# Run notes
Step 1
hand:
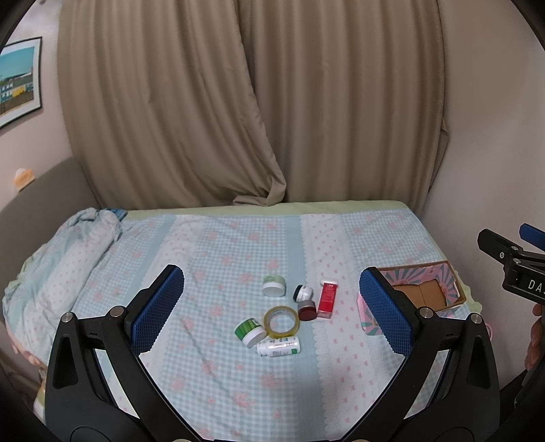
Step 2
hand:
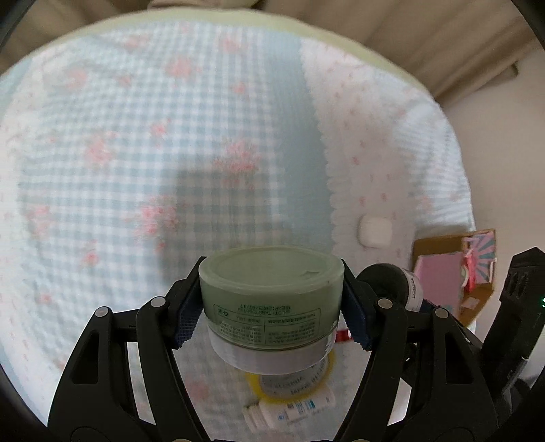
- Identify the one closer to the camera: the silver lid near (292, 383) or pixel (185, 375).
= pixel (185, 375)
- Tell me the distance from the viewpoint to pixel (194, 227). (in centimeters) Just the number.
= 20.2
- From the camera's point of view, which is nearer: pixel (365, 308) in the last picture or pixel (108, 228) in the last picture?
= pixel (365, 308) in the last picture
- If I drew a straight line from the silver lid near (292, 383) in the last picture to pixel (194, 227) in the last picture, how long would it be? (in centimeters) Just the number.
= 22.6
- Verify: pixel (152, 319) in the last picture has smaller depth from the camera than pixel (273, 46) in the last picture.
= Yes.
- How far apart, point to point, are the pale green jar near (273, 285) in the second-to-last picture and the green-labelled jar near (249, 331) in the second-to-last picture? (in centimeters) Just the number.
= 16.5
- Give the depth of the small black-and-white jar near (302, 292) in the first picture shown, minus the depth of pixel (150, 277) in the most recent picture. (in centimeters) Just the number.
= 38.7
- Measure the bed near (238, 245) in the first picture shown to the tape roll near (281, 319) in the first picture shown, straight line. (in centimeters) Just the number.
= 34.5
